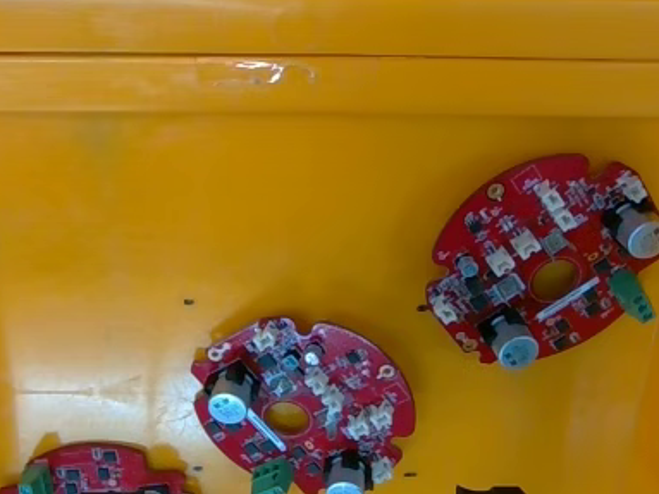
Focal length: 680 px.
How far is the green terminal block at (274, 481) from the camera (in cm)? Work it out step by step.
Actual size ≈ 1.7 cm
Edges: (252, 481), (291, 481)
Apparent size = 291 − 252 = 39 px
Distance from the camera = focal length × actual size / apparent size = 680 × 1.7 / 39 = 29.6 cm
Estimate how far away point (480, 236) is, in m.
0.248
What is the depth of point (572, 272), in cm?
26.5
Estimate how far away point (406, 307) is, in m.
0.274
